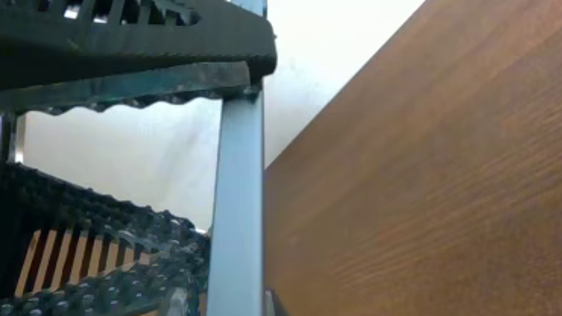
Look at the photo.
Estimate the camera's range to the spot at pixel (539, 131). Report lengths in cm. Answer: 31.1 cm or so.
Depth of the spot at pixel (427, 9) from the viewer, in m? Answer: That's 0.488 m.
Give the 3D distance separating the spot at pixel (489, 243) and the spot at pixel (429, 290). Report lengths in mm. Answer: 58 mm
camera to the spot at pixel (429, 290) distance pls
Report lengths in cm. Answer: Maybe 35.1 cm.
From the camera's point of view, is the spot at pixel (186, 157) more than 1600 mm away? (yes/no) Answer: no
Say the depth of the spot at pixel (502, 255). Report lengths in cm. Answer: Its depth is about 30.5 cm.
